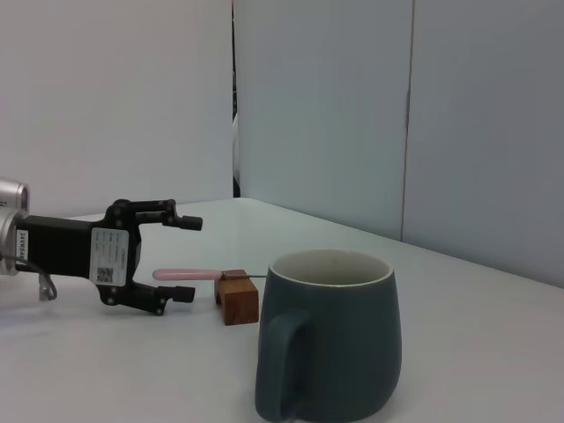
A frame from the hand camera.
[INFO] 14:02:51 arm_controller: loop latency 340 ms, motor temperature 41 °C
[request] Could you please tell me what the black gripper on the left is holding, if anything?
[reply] Nothing; its jaws are open.
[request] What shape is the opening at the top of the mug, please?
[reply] The mug's opening is round.
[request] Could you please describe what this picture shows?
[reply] A dark grey-green mug stands on a white surface in front of pale panels, with a small brown block, a thin pink-ended utensil and a black robot gripper behind it to the left.
[request] Please tell me the depth of pixel (144, 239) as seen from the camera. Report lengths in mm. No need to be exact.
[reply] 726 mm
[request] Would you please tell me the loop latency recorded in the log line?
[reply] The recorded loop latency is 340 ms.
